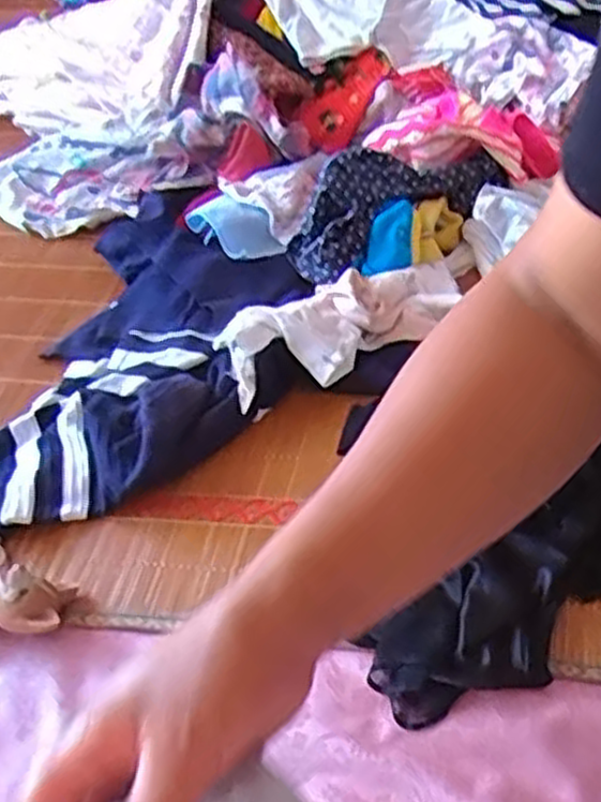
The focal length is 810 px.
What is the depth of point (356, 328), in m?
0.802
